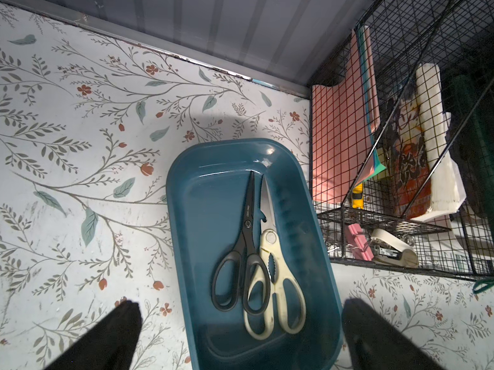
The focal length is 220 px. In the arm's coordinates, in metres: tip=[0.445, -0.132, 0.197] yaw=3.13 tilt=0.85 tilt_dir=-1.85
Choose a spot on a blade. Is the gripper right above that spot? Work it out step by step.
Blade: at (268, 223)
Going straight down, the gripper lands at: (195, 284)
Offset right in the image ~ 0.094 m
Offset up in the image ~ 0.072 m
Image right, in the arm's axes = (cos(yaw), sin(yaw)) = (cos(3.13), sin(3.13)) = (-1.000, 0.012)
Image up, in the arm's axes = (-sin(yaw), cos(yaw)) = (-0.012, -1.000)
Move = offset right * image right + offset up * image up = 0.094 * (-1.000, 0.012) + 0.072 * (-0.012, -1.000) = (-0.095, -0.071) m
Goal = tip + move = (0.445, -0.132) + (-0.095, -0.071) = (0.350, -0.203) m
Length of the move = sqrt((-0.095)**2 + (-0.071)**2) = 0.119 m
Lined up (within 0.02 m)? 0.119 >= 0.02, so no
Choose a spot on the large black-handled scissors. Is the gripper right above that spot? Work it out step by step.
Large black-handled scissors: at (244, 255)
Going straight down, the gripper lands at: (195, 284)
Offset right in the image ~ 0.060 m
Offset up in the image ~ 0.032 m
Image right, in the arm's axes = (cos(yaw), sin(yaw)) = (cos(3.13), sin(3.13)) = (-1.000, 0.012)
Image up, in the arm's axes = (-sin(yaw), cos(yaw)) = (-0.012, -1.000)
Move = offset right * image right + offset up * image up = 0.060 * (-1.000, 0.012) + 0.032 * (-0.012, -1.000) = (-0.060, -0.031) m
Goal = tip + move = (0.445, -0.132) + (-0.060, -0.031) = (0.385, -0.163) m
Length of the move = sqrt((-0.060)**2 + (-0.031)**2) = 0.068 m
Lined up (within 0.02 m)? 0.068 >= 0.02, so no
